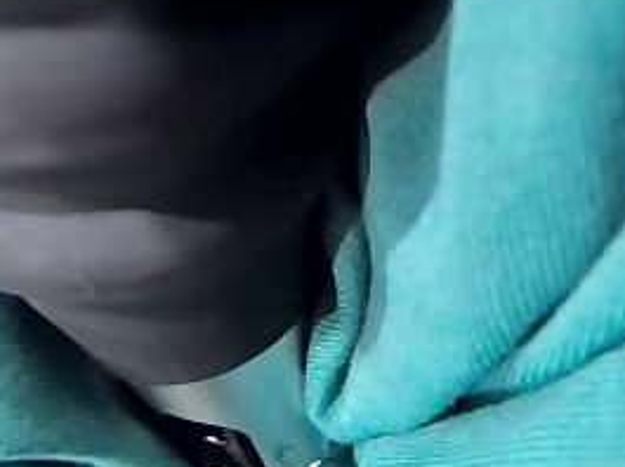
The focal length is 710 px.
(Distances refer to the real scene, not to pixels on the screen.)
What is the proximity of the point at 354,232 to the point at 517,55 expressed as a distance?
2.1 centimetres

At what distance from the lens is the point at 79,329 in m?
0.066

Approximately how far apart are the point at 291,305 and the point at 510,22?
33mm

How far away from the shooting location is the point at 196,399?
0.074 m

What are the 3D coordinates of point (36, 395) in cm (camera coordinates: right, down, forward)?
(-2.5, 1.5, 6.8)

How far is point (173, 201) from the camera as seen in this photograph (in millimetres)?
62

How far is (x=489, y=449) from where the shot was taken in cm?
6.2

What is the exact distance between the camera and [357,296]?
2.61 inches

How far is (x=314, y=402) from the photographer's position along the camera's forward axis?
0.241ft

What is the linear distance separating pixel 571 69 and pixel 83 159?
38mm

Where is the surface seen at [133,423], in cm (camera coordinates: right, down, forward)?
(-1.9, 2.0, 7.6)

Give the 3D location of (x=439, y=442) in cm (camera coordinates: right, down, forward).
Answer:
(1.2, 2.0, 6.6)

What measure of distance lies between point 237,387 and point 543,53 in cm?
4.4

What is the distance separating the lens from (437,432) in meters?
0.066

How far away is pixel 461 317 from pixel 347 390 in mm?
16

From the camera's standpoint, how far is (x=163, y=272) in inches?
2.50

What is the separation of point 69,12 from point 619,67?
4.0cm

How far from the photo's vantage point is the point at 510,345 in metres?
0.062
